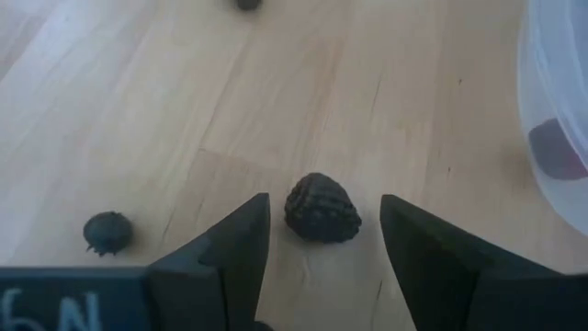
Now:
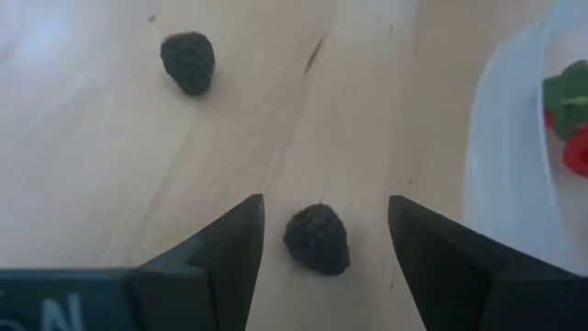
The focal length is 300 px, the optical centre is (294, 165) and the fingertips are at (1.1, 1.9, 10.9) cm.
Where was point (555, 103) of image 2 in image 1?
out of view
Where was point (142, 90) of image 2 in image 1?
[198, 9]
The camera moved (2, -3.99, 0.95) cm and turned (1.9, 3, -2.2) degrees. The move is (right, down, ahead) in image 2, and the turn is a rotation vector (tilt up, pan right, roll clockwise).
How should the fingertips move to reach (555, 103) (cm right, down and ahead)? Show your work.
Same point in image 1: out of view, so can't triangulate
Depth by eye ≈ 14.4 cm
Right of the camera ≈ 12.7 cm
Down from the camera ≈ -3.0 cm
From the fingertips = (right, down, depth) - fingertips = (12.7, -3.0, 14.4) - (1.1, 1.9, 10.9) = (11.6, -4.9, 3.5) cm
Between the fingers? no
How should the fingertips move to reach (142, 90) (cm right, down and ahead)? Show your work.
Same point in image 1: (198, 9)
Lens distortion: small
Without the rotation = (198, 9) rotated by (-1.9, -3, 2.2) degrees = (188, 15)
Shift in y = 15 - 90 = -75 px
Pixels from centre = 15 - 165 = -150 px
Depth = (focal length * move down - pixels from centre * move ahead) / shift = (300 * (-3.99) - (-150) * 0.95) / (-75) = (-1197 - (-142.5)) / (-75) = -1054.5 / (-75) = 14.1 cm
Right of the camera = (x - centre x) * depth / focal length = (142 - 294) * 14.1 / 300 = -7.1 cm
Down from the camera = (y - centre y) * depth / focal length = (90 - 165) * 14.1 / 300 = -3.5 cm
From the fingertips = (right, down, depth) - fingertips = (-7.1, -3.5, 14.1) - (1.1, 1.9, 10.9) = (-8.2, -5.4, 3.2) cm
Between the fingers? no
